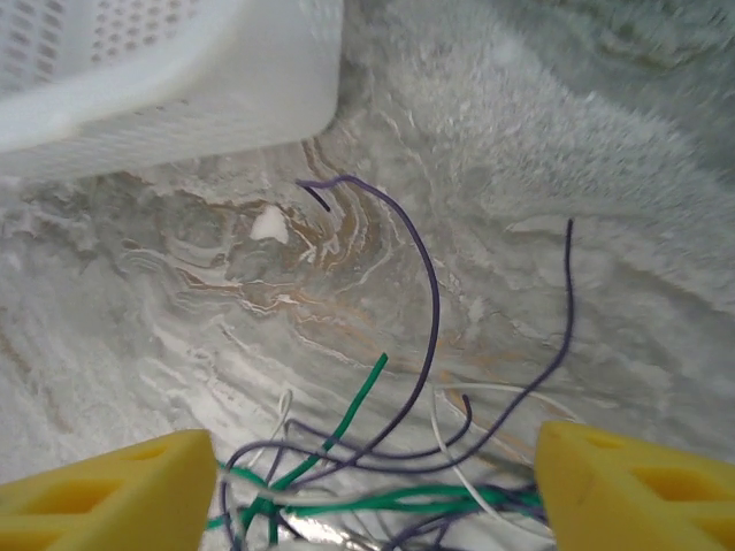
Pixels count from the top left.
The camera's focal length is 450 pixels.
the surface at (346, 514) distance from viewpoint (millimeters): 176
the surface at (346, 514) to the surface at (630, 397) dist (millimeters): 113
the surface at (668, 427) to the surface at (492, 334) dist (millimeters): 61
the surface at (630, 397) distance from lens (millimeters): 144
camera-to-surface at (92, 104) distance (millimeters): 113
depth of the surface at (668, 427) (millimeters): 139
